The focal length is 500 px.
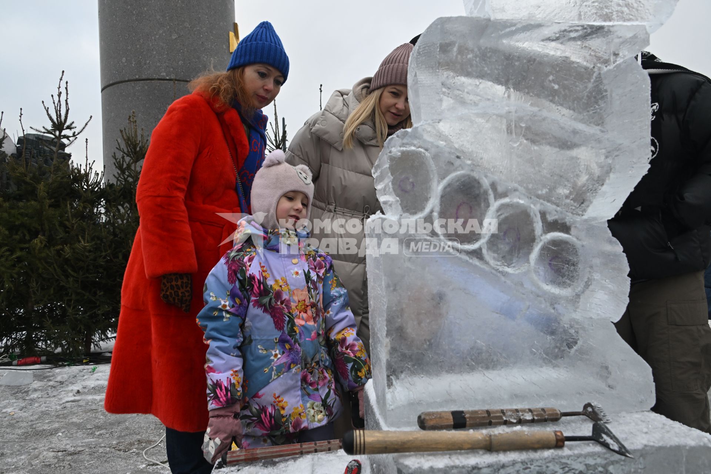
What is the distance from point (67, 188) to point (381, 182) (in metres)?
4.37

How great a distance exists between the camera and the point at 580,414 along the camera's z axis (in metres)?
1.21

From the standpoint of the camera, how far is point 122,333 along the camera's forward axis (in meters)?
1.97

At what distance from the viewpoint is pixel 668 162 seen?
1795 millimetres

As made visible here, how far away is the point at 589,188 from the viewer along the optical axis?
1.32m

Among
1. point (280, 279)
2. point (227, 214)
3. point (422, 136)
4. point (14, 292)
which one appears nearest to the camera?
point (422, 136)

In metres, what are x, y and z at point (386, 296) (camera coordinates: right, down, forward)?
(0.08, 0.15, 1.24)

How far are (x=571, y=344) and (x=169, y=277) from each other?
4.50ft

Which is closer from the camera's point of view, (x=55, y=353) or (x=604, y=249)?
(x=604, y=249)

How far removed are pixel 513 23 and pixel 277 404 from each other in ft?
4.33

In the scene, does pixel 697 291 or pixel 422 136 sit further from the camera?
pixel 697 291

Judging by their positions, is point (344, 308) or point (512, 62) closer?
point (512, 62)

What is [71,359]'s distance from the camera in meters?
4.41

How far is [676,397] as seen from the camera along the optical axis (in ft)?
5.84

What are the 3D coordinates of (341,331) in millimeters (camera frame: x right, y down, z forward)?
(-50, 341, 1799)

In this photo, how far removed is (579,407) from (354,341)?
2.52 ft

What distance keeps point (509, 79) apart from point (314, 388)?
1.14 m

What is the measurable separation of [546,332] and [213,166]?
1.39m

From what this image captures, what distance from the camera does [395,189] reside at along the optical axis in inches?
49.8

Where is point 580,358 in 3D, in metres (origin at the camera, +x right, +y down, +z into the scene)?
(0.59, 0.32, 1.30)

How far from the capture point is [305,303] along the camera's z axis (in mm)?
1727

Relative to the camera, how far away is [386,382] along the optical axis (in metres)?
1.23

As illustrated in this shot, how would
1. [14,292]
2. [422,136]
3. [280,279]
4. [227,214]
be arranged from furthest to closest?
1. [14,292]
2. [227,214]
3. [280,279]
4. [422,136]
